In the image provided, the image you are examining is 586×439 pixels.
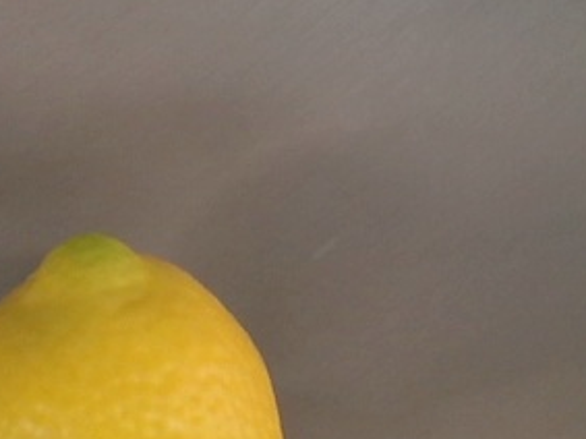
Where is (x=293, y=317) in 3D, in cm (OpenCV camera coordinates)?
(0.0, 2.7, 21.8)

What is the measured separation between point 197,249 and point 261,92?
44 mm

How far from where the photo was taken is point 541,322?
229mm

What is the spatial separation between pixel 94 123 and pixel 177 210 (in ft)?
0.101

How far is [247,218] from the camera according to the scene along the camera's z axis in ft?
0.689

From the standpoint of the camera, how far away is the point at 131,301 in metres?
0.126

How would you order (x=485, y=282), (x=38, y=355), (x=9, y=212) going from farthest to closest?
(x=485, y=282), (x=9, y=212), (x=38, y=355)

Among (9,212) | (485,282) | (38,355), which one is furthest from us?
(485,282)

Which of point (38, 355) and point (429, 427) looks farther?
point (429, 427)

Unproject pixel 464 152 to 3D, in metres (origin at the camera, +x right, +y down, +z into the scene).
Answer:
(0.044, -0.017, 0.215)

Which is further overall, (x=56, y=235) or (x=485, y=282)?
(x=485, y=282)

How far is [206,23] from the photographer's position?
7.80 inches

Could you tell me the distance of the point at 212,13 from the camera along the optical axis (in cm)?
19.8

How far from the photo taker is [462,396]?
0.754 feet

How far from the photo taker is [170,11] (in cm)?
19.6

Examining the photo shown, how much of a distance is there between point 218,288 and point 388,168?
5.4 centimetres

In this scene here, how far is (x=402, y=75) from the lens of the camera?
8.21 inches

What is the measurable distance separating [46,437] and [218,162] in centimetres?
10.6

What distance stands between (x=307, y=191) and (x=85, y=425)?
0.110m

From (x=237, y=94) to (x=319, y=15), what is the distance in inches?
1.11

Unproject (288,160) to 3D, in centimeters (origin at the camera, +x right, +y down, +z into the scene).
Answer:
(-0.1, -1.5, 20.9)

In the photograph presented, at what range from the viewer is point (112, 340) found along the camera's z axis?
11.9cm

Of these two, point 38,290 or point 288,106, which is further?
point 288,106
